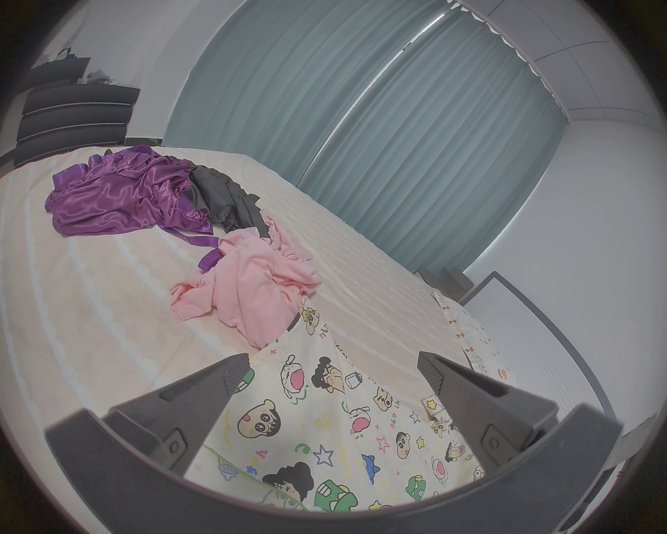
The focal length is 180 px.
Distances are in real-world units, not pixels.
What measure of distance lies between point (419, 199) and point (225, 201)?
1382 mm

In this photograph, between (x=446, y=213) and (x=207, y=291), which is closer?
(x=207, y=291)

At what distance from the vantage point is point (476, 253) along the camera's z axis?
1.390 m

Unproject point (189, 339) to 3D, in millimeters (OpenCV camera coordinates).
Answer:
(-170, 87, 171)

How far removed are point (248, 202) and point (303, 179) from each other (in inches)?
42.75

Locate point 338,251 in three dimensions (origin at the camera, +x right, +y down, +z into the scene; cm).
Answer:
(2.3, -5.6, 66.6)

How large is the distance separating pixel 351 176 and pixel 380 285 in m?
0.975

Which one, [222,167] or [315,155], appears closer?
[222,167]

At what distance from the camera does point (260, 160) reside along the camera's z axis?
4.252 feet

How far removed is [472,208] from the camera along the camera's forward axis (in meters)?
1.239

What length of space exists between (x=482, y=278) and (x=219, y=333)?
67.72 inches

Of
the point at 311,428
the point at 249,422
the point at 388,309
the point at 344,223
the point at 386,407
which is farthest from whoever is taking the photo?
the point at 344,223

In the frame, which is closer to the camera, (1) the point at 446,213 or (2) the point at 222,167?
(2) the point at 222,167

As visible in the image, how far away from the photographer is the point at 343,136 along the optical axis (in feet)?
3.781

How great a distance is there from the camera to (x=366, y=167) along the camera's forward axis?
48.54 inches

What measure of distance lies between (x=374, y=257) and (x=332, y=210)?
66.5cm

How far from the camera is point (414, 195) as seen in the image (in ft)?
4.184

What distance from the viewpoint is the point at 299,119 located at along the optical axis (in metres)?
1.125

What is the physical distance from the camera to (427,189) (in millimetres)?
1242

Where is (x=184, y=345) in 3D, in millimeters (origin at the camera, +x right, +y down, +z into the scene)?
(-171, 91, 162)

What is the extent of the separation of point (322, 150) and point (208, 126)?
1.156 m

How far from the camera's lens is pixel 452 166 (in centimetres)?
112.2

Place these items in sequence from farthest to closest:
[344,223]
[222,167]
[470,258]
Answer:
[470,258] → [344,223] → [222,167]
